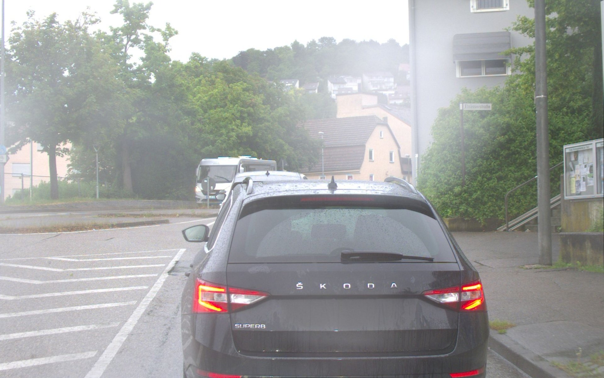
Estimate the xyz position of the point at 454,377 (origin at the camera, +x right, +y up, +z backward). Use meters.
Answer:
(0.75, -0.92, -5.20)

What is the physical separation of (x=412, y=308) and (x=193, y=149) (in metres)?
52.6

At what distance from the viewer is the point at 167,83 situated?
176 ft

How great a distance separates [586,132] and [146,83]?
103 feet

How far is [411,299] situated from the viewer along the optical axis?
5247mm

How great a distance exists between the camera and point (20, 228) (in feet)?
84.8

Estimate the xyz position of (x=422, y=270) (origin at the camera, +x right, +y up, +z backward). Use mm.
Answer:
(615, -426, -5410)

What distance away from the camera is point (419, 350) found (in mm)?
5250

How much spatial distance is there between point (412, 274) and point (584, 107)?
70.5 feet

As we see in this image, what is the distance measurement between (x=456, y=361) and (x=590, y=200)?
53.2ft

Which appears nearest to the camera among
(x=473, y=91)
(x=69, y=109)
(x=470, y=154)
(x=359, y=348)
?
(x=359, y=348)

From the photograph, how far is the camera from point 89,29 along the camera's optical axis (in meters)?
47.1

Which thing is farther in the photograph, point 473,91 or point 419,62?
point 419,62

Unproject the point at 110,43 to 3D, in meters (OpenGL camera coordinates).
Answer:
(-8.63, 6.37, -49.05)

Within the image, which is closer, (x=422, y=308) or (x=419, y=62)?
(x=422, y=308)

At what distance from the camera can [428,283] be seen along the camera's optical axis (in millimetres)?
5258

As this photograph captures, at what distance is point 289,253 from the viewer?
5325 mm

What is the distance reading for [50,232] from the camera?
1020 inches

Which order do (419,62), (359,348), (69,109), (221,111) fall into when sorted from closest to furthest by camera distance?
(359,348) → (419,62) → (69,109) → (221,111)

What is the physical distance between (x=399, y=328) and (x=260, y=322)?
673mm

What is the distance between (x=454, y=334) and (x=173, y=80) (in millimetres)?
49411

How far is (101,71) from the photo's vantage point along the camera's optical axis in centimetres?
4455

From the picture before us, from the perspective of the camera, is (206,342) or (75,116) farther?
(75,116)
